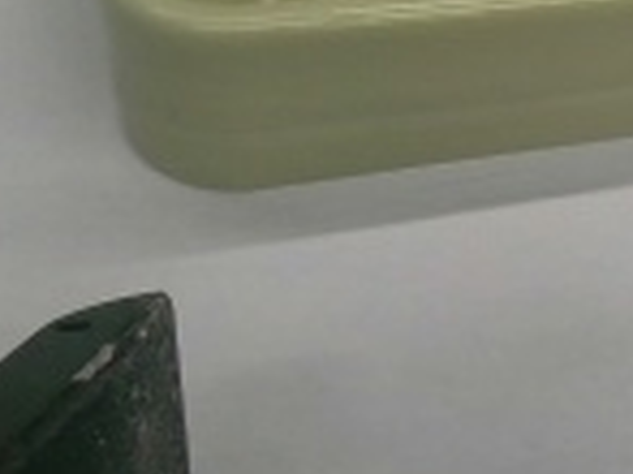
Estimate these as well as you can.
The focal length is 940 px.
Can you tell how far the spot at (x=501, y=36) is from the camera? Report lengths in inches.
~5.8 in.
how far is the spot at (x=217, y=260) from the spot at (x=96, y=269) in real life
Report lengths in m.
~0.018 m.
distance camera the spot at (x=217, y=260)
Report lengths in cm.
~15.4 cm.
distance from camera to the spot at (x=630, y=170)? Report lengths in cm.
~16.6 cm.
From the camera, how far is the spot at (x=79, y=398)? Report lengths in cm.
~7.6 cm.
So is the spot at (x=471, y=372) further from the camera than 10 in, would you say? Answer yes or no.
No.
